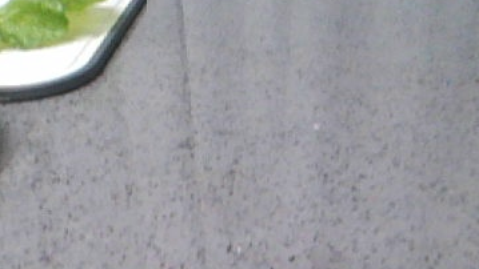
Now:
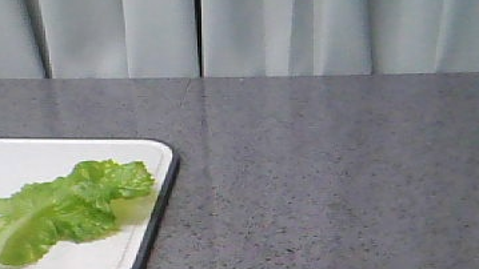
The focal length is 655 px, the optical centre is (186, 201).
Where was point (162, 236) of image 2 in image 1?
[123, 48]
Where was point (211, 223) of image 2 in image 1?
[180, 38]
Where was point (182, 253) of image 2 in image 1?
[145, 59]
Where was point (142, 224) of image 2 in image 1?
[100, 35]
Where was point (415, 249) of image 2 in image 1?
[410, 44]
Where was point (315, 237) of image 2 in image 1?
[297, 42]
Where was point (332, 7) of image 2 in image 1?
out of view
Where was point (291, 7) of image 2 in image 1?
out of view
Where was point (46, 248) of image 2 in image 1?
out of view
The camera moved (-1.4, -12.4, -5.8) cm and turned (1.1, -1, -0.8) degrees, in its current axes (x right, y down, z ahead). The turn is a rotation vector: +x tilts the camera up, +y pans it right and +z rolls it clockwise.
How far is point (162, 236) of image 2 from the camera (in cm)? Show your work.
Match in image 1: (123, 48)
Lens distortion: small
Without the rotation = (123, 48) rotated by (-1.1, 1, 0.8) degrees = (137, 61)
Shift in y = 61 - 236 = -175 px
Pixels from centre = 61 - 201 = -140 px
Depth = (focal length * move down - pixels from centre * move ahead) / shift = (655 * (-12.4) - (-140) * (-5.8)) / (-175) = (-8122 - 812) / (-175) = -8934 / (-175) = 51.1 cm
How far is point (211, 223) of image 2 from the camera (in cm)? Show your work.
Match in image 1: (180, 38)
Lens distortion: small
Without the rotation = (180, 38) rotated by (-1.1, 1, 0.8) degrees = (194, 51)
Shift in y = 51 - 223 = -172 px
Pixels from centre = 51 - 201 = -150 px
Depth = (focal length * move down - pixels from centre * move ahead) / shift = (655 * (-12.4) - (-150) * (-5.8)) / (-172) = (-8122 - 870) / (-172) = -8992 / (-172) = 52.3 cm
